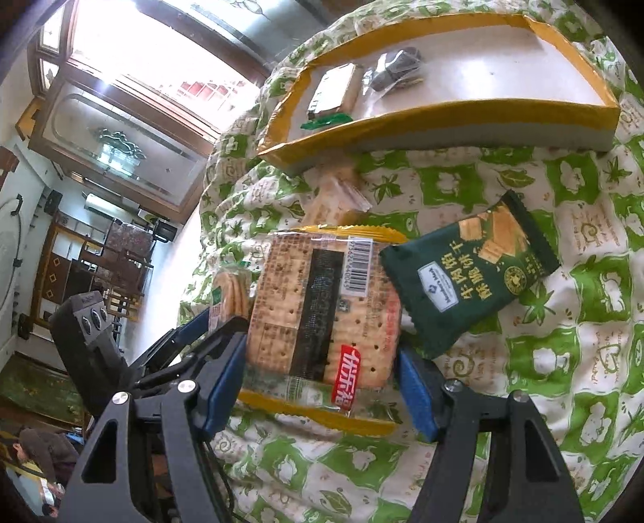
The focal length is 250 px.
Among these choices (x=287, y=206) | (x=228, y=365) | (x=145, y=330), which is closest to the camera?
(x=228, y=365)

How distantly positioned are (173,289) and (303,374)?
195.4 cm

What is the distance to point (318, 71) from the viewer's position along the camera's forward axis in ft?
0.793

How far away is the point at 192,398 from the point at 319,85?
302 millimetres

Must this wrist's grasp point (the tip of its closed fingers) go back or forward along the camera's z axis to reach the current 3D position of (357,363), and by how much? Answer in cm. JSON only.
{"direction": "back", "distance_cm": 3.3}

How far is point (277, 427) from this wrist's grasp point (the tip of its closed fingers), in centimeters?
9.4

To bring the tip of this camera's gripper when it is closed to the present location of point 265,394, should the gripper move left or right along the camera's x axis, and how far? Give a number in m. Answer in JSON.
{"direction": "left", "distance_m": 0.026}

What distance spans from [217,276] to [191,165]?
6.606 feet

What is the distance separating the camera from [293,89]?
0.235 meters

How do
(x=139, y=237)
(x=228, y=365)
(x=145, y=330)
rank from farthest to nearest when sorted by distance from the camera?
(x=139, y=237) → (x=145, y=330) → (x=228, y=365)

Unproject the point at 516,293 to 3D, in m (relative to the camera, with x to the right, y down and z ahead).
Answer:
(0.095, 0.011, 0.092)

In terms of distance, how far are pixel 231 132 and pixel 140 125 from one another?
1.802 m

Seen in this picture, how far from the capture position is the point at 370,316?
0.337 feet

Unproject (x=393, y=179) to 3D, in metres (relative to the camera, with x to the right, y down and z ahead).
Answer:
(0.051, -0.063, 0.157)

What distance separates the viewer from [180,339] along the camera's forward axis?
20.7 centimetres

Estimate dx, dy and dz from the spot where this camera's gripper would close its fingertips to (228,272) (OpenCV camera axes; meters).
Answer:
(-0.073, -0.035, 0.055)

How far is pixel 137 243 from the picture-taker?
2580 millimetres

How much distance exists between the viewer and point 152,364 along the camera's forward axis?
17.2 centimetres

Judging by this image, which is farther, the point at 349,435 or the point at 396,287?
the point at 349,435

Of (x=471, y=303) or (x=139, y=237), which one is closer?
(x=471, y=303)

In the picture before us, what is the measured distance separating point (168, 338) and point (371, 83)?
316 millimetres

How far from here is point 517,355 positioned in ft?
0.301

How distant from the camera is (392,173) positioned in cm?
15.7

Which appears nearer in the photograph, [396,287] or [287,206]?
[396,287]

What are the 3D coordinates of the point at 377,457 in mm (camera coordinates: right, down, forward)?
(33, 109, 111)

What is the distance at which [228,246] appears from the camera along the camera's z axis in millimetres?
267

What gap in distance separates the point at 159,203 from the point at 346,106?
2.198 metres
